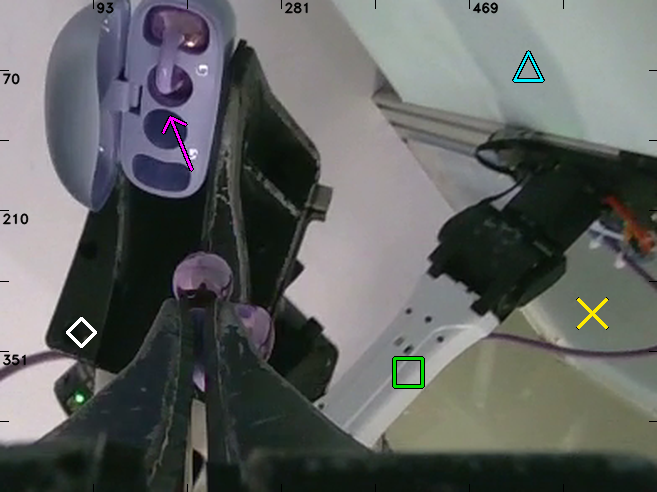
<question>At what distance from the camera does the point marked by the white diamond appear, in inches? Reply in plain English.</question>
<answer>Roughly 10.1 in from the viewpoint.</answer>
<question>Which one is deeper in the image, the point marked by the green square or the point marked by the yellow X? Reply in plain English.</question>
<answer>I'd go with the point marked by the yellow X.</answer>
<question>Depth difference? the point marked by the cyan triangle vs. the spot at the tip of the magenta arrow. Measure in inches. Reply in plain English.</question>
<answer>Just about 15.4 in.</answer>
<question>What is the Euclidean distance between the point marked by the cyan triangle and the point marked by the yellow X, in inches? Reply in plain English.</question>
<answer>Straight line: 17.3 in.</answer>
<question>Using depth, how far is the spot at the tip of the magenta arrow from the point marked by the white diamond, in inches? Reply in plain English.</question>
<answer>Close to 4.0 in.</answer>
